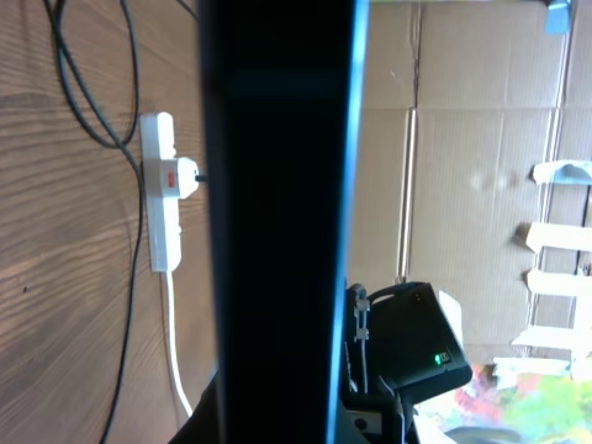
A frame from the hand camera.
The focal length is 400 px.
Camera distance of pixel <544, 51> (m)? Roughly 0.835 m from the viewpoint.
Give me the depth of pixel <109, 327>. [m] About 0.405 m from the camera.
At what distance from the camera does the socket near <165, 196> appear (m)? The depth is 0.490 m.
Is pixel <358, 355> more distant from the camera than 0.3 m? (yes/no) no
how far away is pixel <433, 197> from the camera in this shot
[m] Roughly 0.909 m from the viewpoint.
